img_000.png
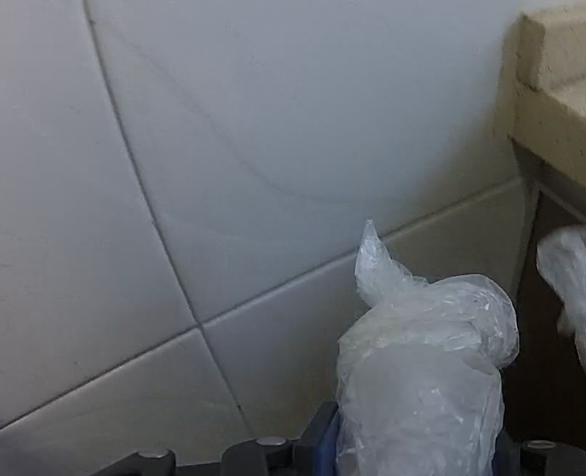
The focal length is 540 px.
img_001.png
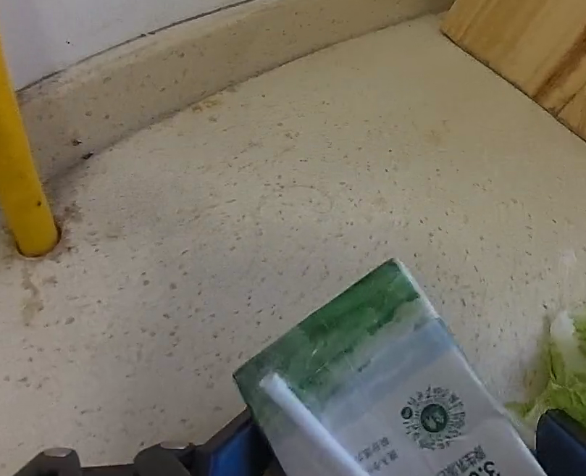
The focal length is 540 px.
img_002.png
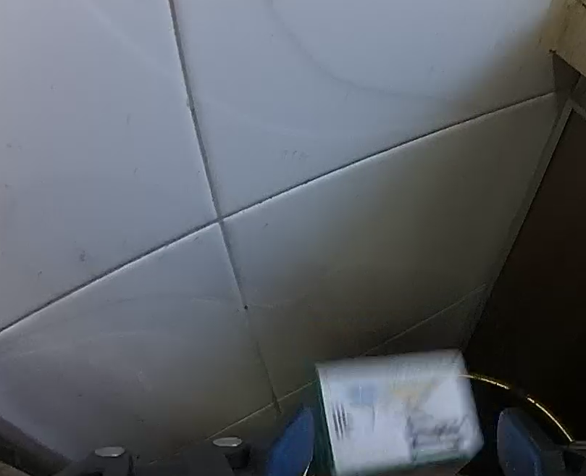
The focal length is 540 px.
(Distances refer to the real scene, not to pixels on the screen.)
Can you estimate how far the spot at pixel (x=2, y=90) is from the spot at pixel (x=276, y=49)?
Straight line: 0.10 m.
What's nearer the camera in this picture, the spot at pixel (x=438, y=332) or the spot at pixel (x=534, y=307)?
Looks like the spot at pixel (x=534, y=307).
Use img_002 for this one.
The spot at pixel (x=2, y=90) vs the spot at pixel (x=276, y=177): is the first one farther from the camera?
No
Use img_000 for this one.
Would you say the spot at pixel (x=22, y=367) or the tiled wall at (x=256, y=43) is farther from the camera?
I think the spot at pixel (x=22, y=367).
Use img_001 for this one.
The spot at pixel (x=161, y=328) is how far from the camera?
It's about 0.19 m away.
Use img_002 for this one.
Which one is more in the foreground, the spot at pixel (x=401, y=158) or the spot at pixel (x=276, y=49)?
The spot at pixel (x=276, y=49), I think.
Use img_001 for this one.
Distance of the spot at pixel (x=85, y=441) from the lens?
0.16 m from the camera.
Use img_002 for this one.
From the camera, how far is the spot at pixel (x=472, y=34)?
Estimated at 0.24 m.
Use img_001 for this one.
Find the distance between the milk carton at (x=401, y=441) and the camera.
Maybe 0.12 m.
